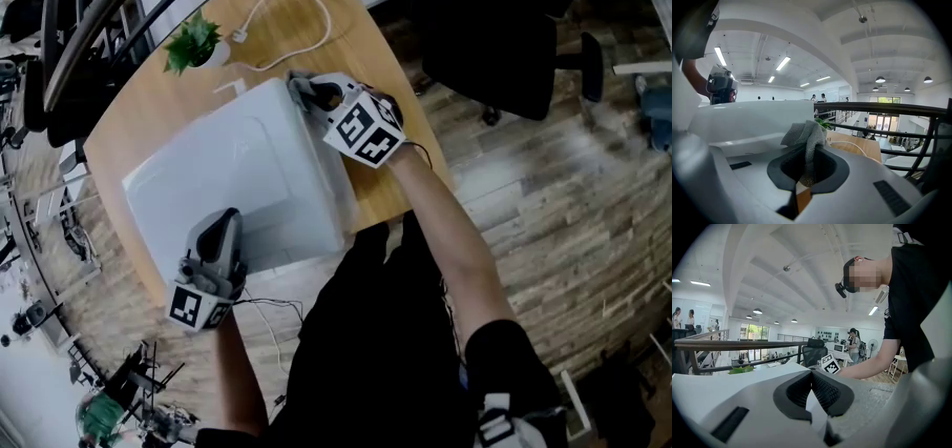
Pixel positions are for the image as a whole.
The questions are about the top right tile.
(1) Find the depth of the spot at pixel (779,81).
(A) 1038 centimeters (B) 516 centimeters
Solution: (B) 516 centimeters
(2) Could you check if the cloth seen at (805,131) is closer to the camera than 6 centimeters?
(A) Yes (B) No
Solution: (B) No
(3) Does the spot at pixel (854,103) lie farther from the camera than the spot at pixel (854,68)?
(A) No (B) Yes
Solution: (A) No
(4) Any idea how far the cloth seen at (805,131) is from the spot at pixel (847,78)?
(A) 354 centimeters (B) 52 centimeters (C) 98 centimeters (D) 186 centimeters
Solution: (A) 354 centimeters
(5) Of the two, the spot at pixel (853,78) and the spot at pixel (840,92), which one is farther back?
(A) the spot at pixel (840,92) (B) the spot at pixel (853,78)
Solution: (A) the spot at pixel (840,92)
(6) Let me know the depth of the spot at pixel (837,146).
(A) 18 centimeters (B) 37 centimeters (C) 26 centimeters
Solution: (B) 37 centimeters
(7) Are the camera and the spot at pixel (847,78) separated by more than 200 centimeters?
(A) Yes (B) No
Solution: (A) Yes
